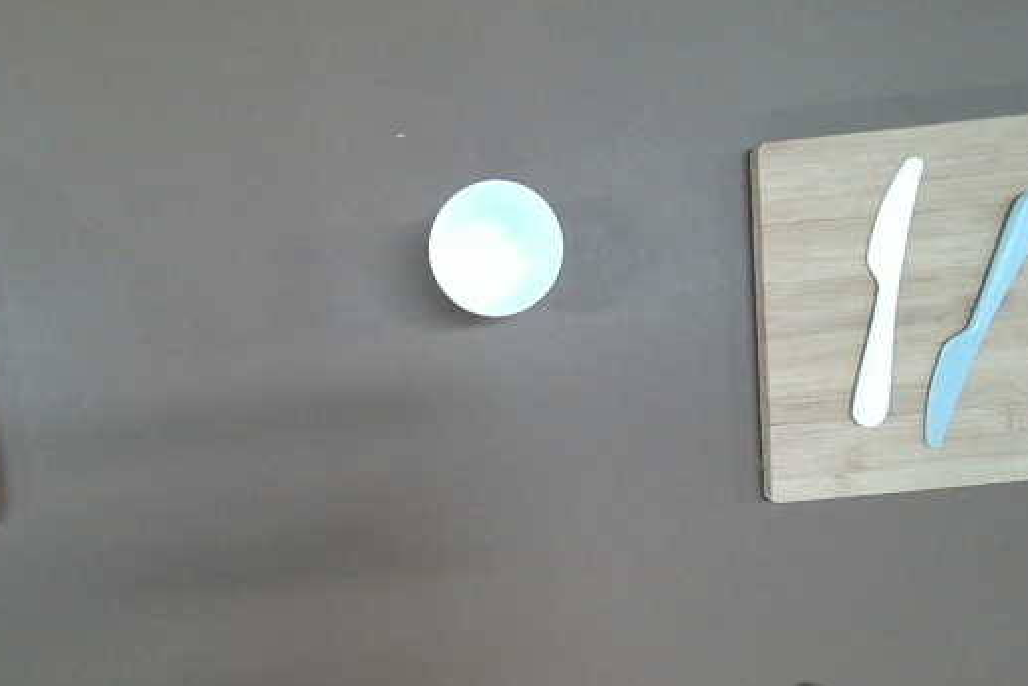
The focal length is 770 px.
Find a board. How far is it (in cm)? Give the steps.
Location: (1021, 424)
Edges: (918, 128), (934, 488)
Size in the image = √((934 - 918)² + (488 - 128)²) = 360 px
Actual size ≈ 23.9 cm
Distance from the camera = focal length × actual size / size in the image = 770 × 23.9 / 360 = 51.1 cm
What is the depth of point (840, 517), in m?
0.542
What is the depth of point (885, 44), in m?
0.492
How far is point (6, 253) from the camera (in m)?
0.525
